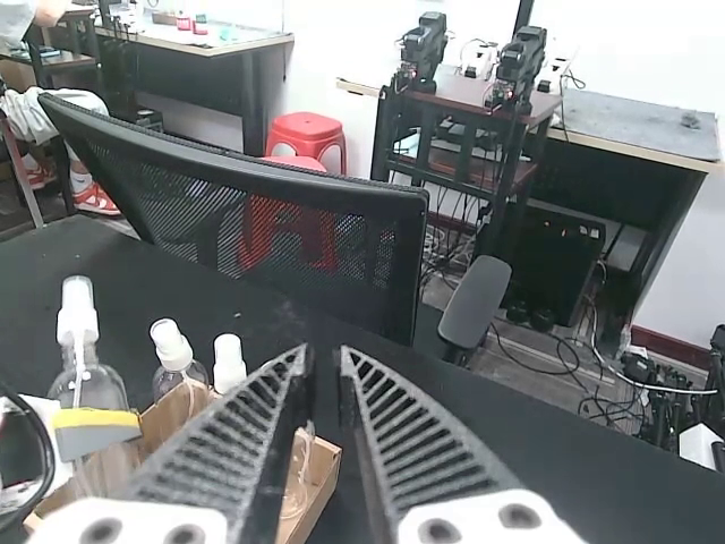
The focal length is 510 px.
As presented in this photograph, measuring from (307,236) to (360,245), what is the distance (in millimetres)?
56

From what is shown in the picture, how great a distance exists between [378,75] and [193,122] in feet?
3.519

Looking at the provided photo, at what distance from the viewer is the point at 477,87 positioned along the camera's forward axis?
1187mm

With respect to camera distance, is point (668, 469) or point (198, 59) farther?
point (198, 59)

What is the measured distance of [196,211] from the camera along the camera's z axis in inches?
21.36

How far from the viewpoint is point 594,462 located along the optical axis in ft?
1.427

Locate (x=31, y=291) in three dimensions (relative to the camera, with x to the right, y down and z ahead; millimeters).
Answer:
(-364, 28, 577)

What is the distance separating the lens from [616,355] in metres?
1.454

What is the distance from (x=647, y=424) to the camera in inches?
46.08

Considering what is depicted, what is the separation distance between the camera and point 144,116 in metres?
2.156

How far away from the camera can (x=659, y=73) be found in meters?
1.331

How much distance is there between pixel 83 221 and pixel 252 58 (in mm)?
1424

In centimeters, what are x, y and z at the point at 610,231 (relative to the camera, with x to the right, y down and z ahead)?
(76.4, -10.6, 154.7)

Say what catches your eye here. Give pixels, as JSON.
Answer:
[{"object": "mesh office chair", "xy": [262, 243]}]

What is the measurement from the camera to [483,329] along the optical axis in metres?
0.687

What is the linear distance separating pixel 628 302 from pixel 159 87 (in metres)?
1.984

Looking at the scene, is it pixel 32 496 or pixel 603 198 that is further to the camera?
pixel 603 198

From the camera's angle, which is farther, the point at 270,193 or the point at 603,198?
the point at 603,198
